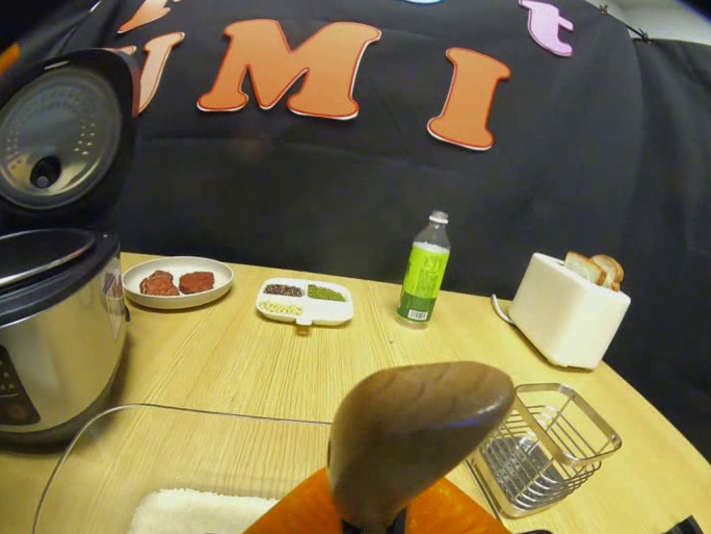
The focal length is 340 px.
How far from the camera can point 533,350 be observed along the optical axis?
1.691 feet

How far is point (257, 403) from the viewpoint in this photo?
0.980ft

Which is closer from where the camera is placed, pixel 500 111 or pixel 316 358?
pixel 316 358

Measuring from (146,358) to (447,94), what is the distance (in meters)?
0.809

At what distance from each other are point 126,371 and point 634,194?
1.224m

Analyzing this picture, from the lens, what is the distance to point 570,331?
442mm

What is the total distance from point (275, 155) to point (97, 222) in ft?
1.785

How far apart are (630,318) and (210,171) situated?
1.149 m

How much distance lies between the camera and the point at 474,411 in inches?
2.37

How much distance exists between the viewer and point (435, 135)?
68.8cm

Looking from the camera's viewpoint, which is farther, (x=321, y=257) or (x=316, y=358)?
(x=321, y=257)

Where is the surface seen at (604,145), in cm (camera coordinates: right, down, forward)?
(68.8, -43.0, 68.1)

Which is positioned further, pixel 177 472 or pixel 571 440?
pixel 571 440

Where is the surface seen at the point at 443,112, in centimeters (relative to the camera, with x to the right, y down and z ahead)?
(19.3, -41.0, 66.9)

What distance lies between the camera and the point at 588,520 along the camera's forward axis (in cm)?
15.2

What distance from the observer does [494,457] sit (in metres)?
0.223

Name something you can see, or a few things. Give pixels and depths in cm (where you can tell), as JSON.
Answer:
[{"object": "tabletop", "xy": [244, 369], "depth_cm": 35.5}, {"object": "plate", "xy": [179, 283], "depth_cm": 53.1}, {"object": "clear container", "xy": [151, 471]}, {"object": "divided dish", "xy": [307, 303], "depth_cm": 54.0}, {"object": "bottle", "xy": [423, 269], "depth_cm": 51.6}, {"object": "wire chopstick holder", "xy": [548, 446]}]

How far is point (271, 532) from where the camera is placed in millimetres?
67
